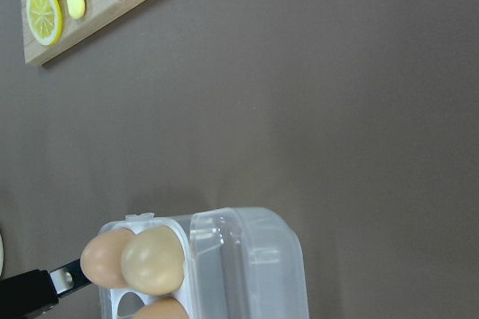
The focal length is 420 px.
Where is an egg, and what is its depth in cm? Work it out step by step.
Location: (152, 259)
Endpoints: (152, 227), (152, 295)
Size in pixels = 295 - 227 = 68 px
Actual size ≈ 3.8 cm
Depth = focal length × actual size / size in pixels = 420 × 3.8 / 68 = 23.5 cm
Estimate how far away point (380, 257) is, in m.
0.21
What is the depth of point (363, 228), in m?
0.22
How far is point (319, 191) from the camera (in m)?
0.24
